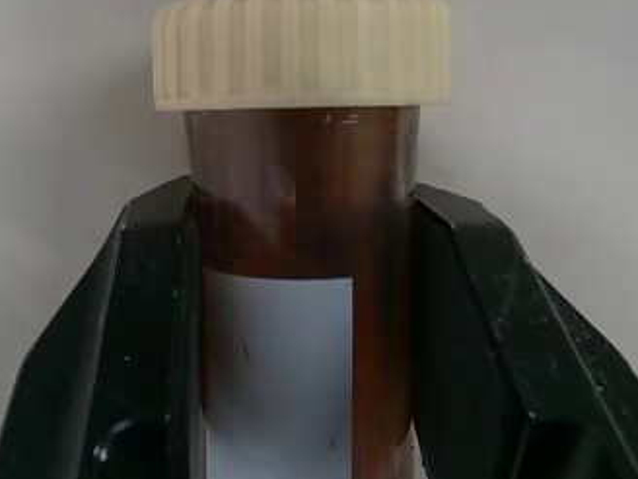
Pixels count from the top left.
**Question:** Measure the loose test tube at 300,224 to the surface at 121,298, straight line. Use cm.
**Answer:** about 1.9cm

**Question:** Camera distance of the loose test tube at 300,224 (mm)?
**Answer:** about 77mm

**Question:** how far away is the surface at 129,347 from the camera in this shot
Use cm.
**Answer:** about 6.4cm

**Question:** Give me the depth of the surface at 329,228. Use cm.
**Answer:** about 7.7cm

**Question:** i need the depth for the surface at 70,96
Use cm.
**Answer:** about 9.9cm

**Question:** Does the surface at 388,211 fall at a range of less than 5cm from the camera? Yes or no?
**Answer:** no

